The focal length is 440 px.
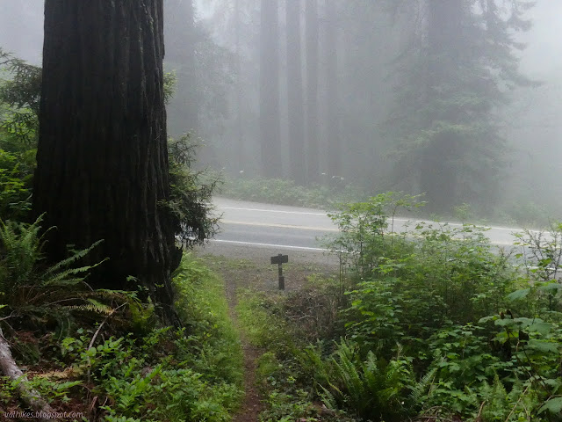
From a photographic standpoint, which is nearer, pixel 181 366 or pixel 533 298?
pixel 181 366

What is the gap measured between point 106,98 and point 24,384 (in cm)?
304

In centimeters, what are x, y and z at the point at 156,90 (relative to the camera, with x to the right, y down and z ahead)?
(-148, -143, 520)

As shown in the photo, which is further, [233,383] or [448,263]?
[448,263]

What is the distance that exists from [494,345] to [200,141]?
606cm

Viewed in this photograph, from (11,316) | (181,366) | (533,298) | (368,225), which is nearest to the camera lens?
(11,316)

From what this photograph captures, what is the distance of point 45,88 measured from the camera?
480 cm

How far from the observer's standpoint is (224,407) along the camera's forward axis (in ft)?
14.7

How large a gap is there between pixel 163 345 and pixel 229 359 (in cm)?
137

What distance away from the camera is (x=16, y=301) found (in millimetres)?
3758

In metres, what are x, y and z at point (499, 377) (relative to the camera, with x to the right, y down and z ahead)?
(2.49, 1.90, 4.99)

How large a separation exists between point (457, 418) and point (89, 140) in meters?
4.67

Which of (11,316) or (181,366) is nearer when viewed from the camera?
(11,316)

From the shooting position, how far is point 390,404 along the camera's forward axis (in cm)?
445

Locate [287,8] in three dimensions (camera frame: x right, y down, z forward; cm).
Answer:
(49, -1510, 3269)

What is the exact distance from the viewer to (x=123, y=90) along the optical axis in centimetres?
475

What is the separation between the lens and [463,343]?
516 centimetres

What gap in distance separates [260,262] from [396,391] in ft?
29.5

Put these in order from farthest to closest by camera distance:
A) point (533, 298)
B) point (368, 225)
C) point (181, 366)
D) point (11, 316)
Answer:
1. point (368, 225)
2. point (533, 298)
3. point (181, 366)
4. point (11, 316)

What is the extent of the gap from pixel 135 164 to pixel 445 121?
21902 millimetres

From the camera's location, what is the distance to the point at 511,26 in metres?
26.3

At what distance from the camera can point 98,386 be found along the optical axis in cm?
318

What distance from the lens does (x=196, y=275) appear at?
394 inches
